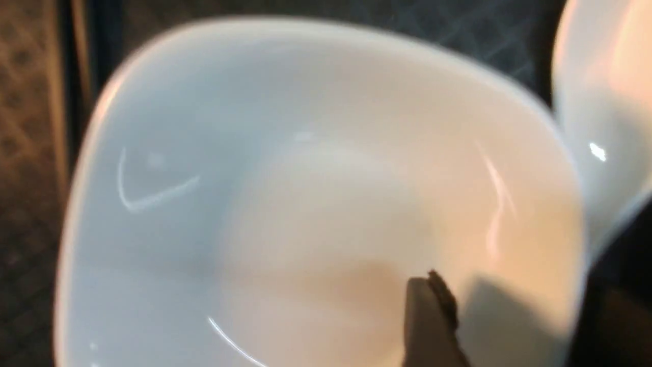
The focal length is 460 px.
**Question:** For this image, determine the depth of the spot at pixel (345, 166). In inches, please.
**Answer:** Looks like 5.5 inches.

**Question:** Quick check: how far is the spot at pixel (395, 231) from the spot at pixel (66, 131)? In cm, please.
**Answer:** Best guess: 12.0 centimeters.

